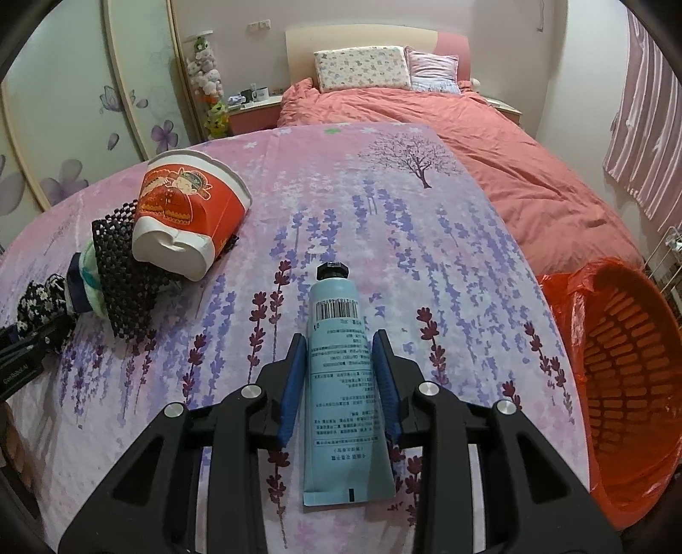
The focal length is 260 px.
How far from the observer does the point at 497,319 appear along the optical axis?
0.434ft

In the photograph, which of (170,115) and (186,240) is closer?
(186,240)

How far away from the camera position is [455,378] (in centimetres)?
11.4

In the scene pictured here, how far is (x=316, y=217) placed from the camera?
0.194 meters

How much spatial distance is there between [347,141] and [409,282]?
0.216 meters

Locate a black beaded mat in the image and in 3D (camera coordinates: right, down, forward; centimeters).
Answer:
[124,273], at (-13.2, -0.2, 12.1)

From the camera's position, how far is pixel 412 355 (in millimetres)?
124

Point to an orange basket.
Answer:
(622, 384)

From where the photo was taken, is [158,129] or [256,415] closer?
[256,415]

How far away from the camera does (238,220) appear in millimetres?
176

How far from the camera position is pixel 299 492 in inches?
3.32

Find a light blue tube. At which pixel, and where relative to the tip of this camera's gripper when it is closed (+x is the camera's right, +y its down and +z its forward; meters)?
(343,384), offset (0.000, 0.005, -0.034)

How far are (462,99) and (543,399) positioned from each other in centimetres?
199.4

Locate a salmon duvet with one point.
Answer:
[490, 149]

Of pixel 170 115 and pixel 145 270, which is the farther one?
pixel 170 115

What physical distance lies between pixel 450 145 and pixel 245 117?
4.769ft

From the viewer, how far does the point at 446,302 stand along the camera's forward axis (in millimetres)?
142

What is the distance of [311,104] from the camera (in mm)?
1241

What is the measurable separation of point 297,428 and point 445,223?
16.8 cm

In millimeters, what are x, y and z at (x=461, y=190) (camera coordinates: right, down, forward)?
(111, -80, 215)

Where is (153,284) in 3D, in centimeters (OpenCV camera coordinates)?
(-11.6, 0.4, 13.3)
